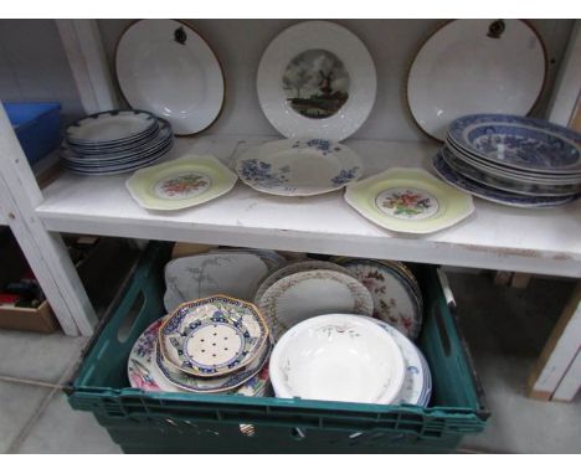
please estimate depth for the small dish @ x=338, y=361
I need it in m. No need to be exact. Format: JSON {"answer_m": 1.05}
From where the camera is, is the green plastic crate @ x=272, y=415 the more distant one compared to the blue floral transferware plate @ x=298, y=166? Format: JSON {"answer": false}
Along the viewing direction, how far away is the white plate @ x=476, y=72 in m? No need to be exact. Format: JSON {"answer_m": 1.10}
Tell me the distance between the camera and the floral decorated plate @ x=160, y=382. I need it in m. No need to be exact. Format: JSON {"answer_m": 1.05}
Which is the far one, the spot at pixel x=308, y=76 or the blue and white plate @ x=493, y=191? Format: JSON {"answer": "spot at pixel x=308, y=76"}
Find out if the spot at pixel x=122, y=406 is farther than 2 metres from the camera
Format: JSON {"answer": false}
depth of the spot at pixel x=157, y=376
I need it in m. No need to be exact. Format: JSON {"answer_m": 1.06}
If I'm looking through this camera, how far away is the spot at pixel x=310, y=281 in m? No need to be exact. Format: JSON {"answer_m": 1.10}
